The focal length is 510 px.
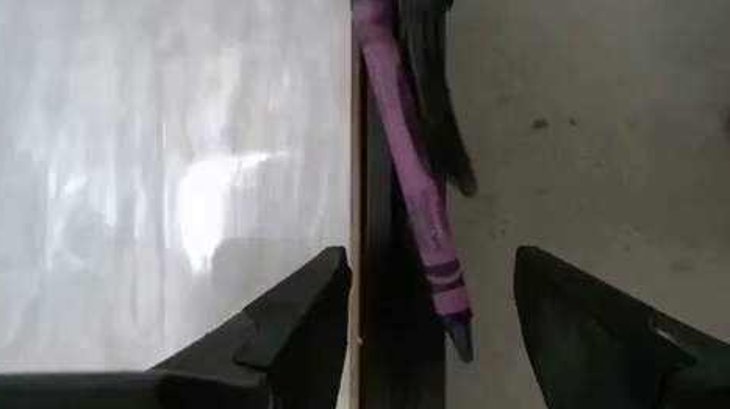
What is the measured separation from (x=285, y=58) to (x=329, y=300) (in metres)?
0.063

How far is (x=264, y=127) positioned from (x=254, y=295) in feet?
0.132

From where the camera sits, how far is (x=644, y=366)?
6.1 cm

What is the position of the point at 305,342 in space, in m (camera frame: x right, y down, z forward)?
(-0.008, 0.020, 0.073)

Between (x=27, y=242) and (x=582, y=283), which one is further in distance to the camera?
(x=27, y=242)

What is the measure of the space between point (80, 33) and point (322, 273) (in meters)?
0.086

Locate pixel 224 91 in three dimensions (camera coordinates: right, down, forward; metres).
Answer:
(-0.034, -0.027, 0.121)

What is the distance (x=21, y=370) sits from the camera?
0.401ft

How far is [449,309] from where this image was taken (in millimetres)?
109

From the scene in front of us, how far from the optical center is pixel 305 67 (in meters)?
0.121

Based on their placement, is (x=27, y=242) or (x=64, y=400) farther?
(x=27, y=242)

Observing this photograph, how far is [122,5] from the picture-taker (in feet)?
0.398

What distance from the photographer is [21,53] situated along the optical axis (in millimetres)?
122

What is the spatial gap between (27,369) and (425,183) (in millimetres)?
103

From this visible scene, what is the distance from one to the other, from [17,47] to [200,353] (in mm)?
102

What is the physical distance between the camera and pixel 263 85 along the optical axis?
121mm

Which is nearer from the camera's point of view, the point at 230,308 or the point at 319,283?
the point at 319,283

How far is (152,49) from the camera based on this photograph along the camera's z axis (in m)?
0.121

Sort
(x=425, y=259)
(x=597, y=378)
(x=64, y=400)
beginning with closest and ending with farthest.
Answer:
(x=64, y=400) < (x=597, y=378) < (x=425, y=259)

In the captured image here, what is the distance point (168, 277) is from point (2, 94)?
0.059 meters

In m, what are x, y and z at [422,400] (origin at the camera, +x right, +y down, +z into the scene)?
(0.013, 0.044, 0.114)

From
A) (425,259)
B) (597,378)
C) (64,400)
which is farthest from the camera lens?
(425,259)

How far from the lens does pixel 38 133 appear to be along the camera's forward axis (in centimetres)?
12.2
